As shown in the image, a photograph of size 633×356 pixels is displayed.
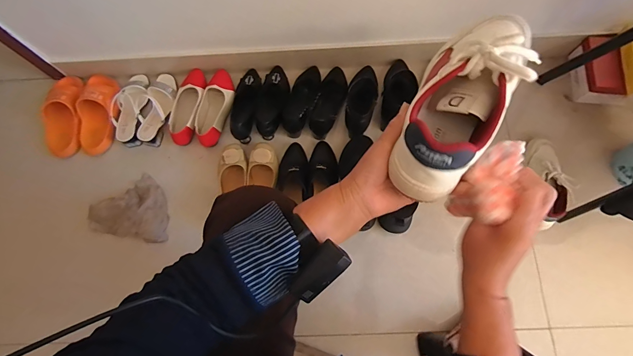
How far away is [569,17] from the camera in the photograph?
2.994 ft

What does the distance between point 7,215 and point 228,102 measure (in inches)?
29.00

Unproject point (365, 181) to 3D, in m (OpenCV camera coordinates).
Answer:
(0.057, 0.004, 0.391)

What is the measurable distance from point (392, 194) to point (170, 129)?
75.9cm

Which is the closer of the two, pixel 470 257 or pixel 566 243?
pixel 470 257

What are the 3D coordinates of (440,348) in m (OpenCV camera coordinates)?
(0.140, 0.193, 0.386)

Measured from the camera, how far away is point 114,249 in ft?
3.143

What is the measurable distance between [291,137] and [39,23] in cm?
67.0

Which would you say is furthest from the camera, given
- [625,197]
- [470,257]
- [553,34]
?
[553,34]

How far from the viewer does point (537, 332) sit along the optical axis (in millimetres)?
850

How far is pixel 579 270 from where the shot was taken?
0.896 meters

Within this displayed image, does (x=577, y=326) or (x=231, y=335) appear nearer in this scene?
(x=231, y=335)

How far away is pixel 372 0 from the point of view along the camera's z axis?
36.84 inches

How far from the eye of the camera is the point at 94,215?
0.938 m

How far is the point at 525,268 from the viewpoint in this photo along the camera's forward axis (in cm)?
85.2

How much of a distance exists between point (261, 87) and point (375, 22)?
383mm

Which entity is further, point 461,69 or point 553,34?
point 553,34

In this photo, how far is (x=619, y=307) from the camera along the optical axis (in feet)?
2.812

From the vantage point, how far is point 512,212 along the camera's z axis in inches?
13.83

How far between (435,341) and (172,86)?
3.193ft

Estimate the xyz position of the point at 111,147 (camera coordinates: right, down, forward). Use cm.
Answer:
(-60.5, -9.1, 99.3)

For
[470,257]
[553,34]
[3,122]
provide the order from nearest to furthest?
[470,257] → [553,34] → [3,122]

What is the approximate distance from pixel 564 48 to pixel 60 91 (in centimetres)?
152.3
